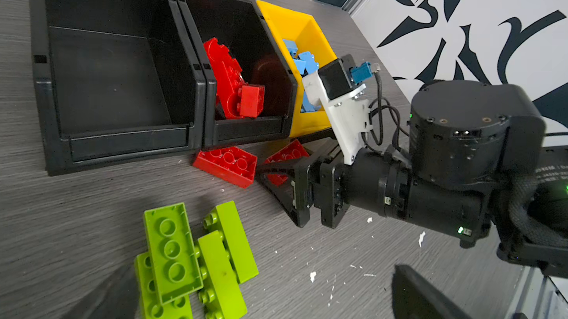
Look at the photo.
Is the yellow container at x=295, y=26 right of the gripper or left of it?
Right, I think.

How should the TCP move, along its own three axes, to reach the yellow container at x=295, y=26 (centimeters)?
The fingertips will meet the yellow container at x=295, y=26 after a gripper-frame move of 6.3cm to the right, 4.0cm up and 40.4cm forward.

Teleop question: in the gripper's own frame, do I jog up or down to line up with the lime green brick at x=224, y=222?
In the gripper frame, the vertical direction toward the lime green brick at x=224, y=222 is down.

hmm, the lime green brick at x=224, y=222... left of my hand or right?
Left, that's it.

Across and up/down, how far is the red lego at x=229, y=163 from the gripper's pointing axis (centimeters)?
The sideways and vertical offset from the gripper's axis to the red lego at x=229, y=163 is 3.0cm to the left and 6.5cm down.

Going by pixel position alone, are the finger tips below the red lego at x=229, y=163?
Yes.

